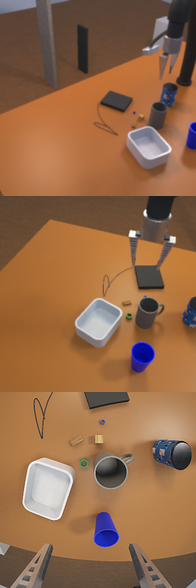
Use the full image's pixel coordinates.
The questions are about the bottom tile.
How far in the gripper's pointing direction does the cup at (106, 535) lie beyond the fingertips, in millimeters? Still 238 millimeters.
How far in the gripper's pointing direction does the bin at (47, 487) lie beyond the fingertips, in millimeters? Still 295 millimeters.
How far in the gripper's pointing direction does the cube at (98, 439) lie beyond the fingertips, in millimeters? Still 272 millimeters.
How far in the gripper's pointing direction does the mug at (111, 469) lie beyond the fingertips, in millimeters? Still 292 millimeters.
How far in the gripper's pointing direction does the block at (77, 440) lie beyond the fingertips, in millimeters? Still 285 millimeters.
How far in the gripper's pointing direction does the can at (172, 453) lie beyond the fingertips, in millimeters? Still 184 millimeters.
